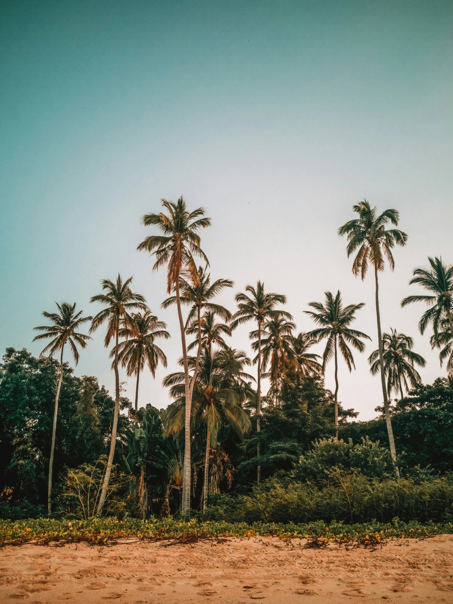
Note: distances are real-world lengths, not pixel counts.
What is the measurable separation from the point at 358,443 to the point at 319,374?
7304 mm

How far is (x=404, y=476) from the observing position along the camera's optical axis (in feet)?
50.3

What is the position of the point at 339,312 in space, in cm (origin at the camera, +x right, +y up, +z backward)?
(844, -80, -2685)

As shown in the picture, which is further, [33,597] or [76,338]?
[76,338]

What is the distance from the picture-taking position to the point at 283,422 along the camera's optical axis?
2232cm

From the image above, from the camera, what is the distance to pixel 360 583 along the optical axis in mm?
4961

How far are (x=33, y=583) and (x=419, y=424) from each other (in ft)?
73.6

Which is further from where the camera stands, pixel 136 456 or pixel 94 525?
pixel 136 456

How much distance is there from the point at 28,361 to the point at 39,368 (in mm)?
970

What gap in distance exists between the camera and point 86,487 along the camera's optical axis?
14.8 meters

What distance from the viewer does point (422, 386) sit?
24.5 metres

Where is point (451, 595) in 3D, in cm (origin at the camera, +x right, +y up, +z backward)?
(279, -364, -444)

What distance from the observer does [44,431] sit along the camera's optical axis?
26.9 meters

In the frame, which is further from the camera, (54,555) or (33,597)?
(54,555)

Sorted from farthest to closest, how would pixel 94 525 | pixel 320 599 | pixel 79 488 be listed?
pixel 79 488 → pixel 94 525 → pixel 320 599

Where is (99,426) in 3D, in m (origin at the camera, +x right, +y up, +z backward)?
(-9.70, -9.52, -27.75)

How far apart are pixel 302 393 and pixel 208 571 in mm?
18766

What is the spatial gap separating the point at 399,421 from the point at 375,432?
179 centimetres

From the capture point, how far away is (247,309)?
26.3 m

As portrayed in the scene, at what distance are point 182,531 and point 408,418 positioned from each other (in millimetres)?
18450

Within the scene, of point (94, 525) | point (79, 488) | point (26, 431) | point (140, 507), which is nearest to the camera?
point (94, 525)

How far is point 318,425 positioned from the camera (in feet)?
71.2

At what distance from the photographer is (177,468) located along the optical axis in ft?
67.0
